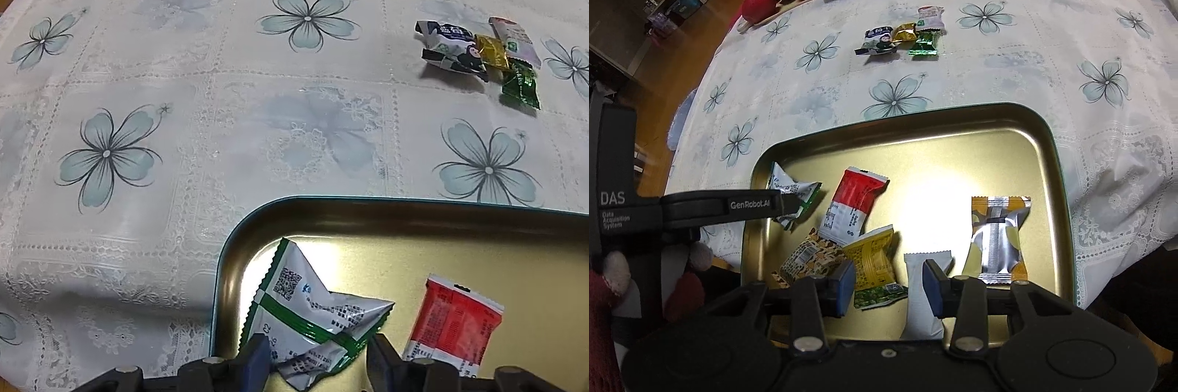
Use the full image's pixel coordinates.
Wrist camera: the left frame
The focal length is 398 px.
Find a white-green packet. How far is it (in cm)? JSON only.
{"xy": [310, 307], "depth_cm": 17.2}
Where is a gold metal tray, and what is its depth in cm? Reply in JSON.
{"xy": [475, 228], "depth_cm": 21.8}
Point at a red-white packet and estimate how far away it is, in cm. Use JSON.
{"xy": [454, 323], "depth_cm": 19.5}
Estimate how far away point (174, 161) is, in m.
0.231
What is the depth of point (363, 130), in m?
0.246
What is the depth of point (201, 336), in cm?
23.4
